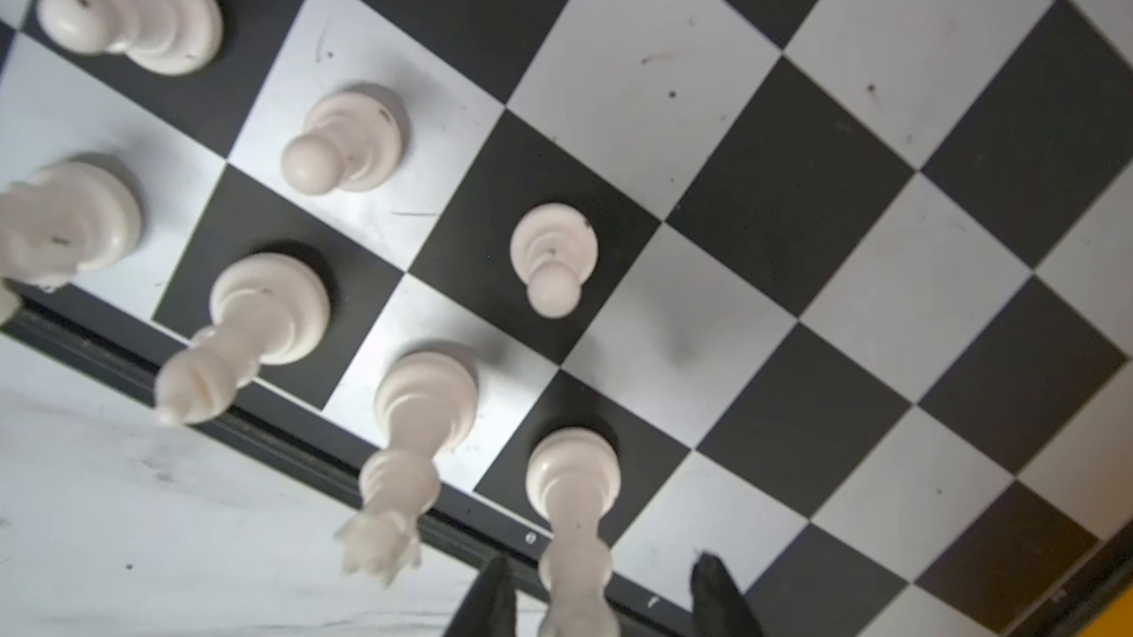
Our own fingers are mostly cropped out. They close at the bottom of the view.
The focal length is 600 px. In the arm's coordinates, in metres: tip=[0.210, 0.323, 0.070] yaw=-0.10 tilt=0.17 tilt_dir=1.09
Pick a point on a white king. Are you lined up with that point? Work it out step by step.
White king: pixel (569, 484)
Going straight down, the gripper lands at: (590, 560)
Offset right in the picture ≈ -0.003 m
Offset up in the picture ≈ 0.000 m
Picture right, in the arm's axes = (cos(yaw), sin(yaw)) = (cos(-0.10), sin(-0.10)) = (0.995, -0.100)
Picture up, in the arm's axes = (-sin(yaw), cos(yaw)) = (0.100, 0.995)
Move = offset right × picture right + offset up × picture up = -0.003 × (0.995, -0.100) + 0.000 × (0.100, 0.995) = (-0.003, 0.000) m
New position = tip + move = (0.210, 0.323) + (-0.003, 0.000) = (0.207, 0.323) m
Distance to move = √((-0.003)² + 0.000²) = 0.003 m
Lined up (within 0.02 m)? 0.003 < 0.02, so yes
